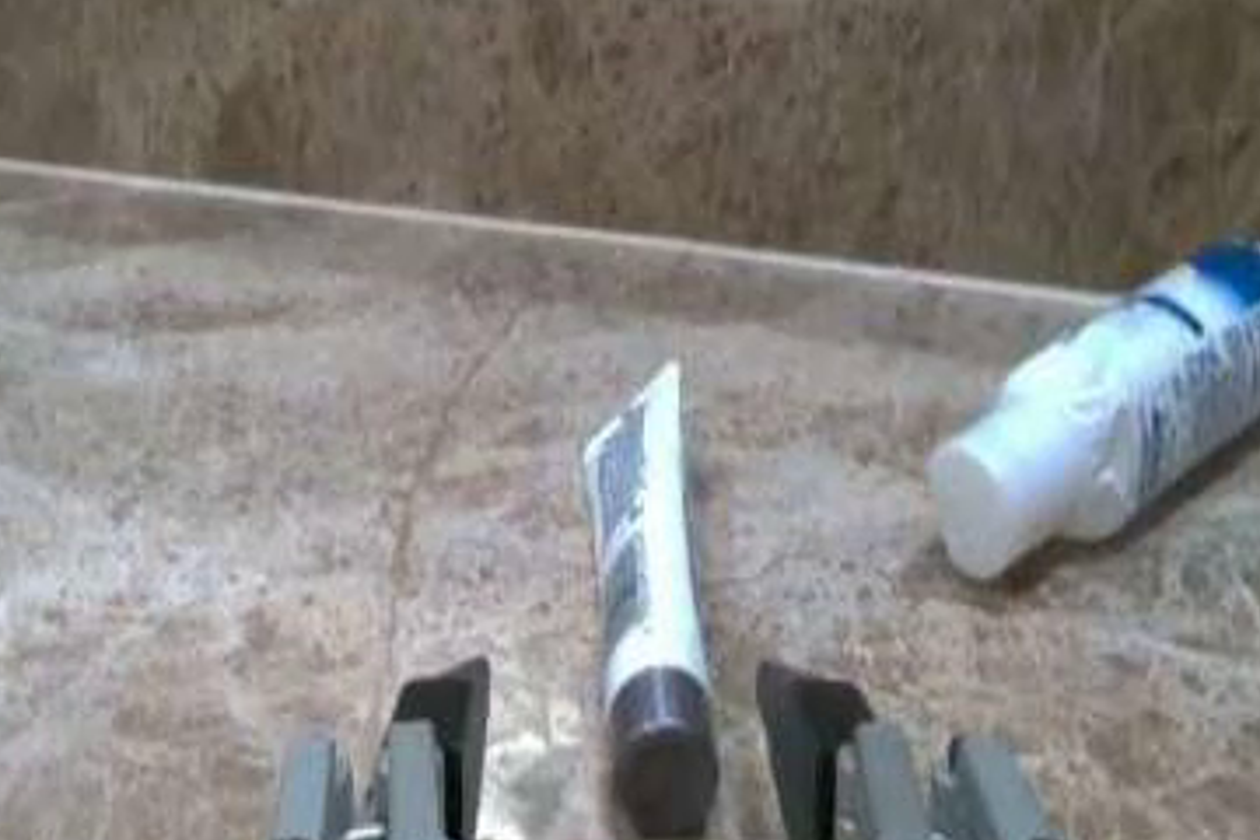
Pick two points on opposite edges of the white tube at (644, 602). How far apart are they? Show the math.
Real size: about 2.1 cm
Opposite edges: (602, 607), (696, 598)
Size in pixels = sqrt((696 - 602)^2 + (607 - 598)^2) = 94 px
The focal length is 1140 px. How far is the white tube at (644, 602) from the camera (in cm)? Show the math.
Depth = focal length * real size / size in pixels = 1140 * 2.1 / 94 = 25.5 cm
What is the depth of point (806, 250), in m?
0.406
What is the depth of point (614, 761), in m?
0.226
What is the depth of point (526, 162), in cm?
42.3
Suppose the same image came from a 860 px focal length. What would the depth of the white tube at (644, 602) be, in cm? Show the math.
Depth = focal length * real size / size in pixels = 860 * 2.1 / 94 = 19.2 cm
